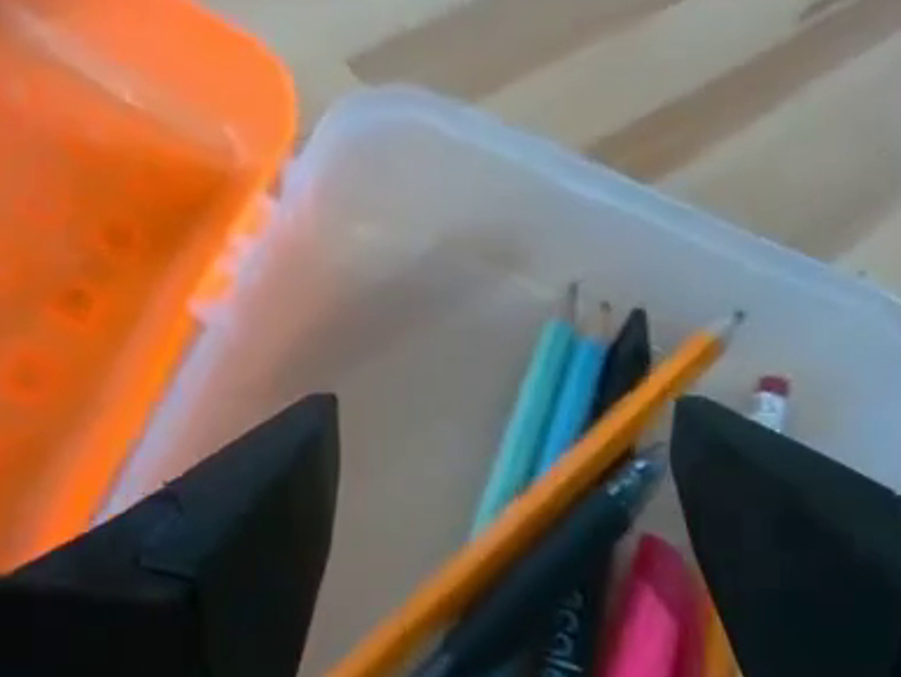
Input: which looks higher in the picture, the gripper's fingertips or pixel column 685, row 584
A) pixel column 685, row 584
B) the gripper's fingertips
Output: B)
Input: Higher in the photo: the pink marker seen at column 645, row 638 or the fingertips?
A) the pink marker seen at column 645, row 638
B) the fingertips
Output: B)
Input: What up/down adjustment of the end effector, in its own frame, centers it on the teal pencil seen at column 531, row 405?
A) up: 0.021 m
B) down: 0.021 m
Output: B)
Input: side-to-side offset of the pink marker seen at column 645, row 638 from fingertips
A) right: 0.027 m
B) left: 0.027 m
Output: A)
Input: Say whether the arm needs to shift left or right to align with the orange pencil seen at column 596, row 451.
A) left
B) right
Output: B)
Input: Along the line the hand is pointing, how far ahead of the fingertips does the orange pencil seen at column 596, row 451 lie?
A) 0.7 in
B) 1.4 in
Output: B)
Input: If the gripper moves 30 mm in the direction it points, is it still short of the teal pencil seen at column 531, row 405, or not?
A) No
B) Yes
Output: B)
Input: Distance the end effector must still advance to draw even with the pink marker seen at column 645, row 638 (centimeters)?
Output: 1.7 cm.
